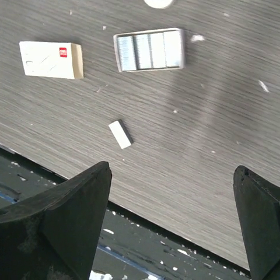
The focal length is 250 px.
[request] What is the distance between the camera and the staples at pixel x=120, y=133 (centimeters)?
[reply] 24.4 cm.
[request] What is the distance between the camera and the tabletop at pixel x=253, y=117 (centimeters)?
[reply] 20.7 cm.
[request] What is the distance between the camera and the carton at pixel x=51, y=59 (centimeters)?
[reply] 22.6 cm.
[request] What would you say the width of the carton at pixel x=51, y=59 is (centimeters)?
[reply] 3.1 cm.
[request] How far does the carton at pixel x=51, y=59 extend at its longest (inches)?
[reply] 2.3 in.
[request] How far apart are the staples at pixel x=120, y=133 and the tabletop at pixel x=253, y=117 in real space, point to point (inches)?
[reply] 4.9 in.
